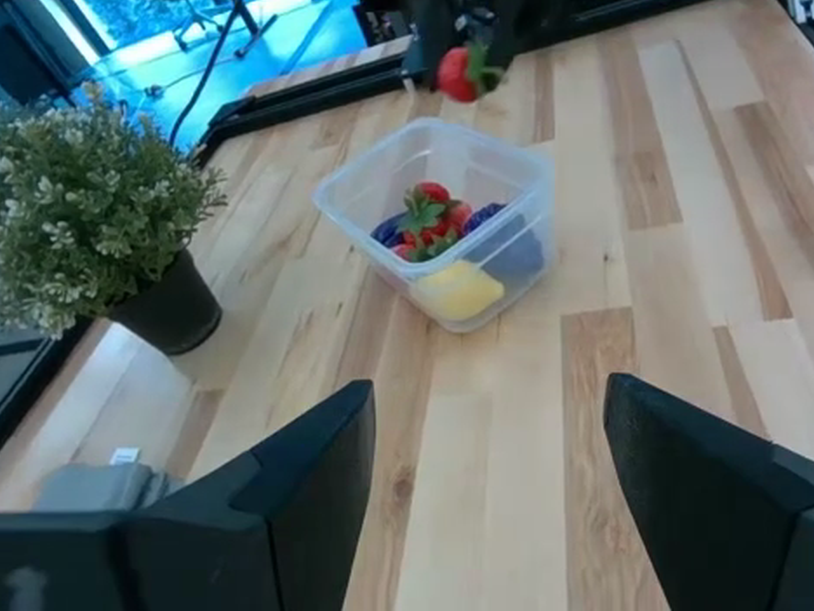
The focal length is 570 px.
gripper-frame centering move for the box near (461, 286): Right by 1 cm; down by 6 cm.
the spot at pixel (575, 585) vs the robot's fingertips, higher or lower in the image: Lower.
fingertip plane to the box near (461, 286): 25 cm.
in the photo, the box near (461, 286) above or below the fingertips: Above.
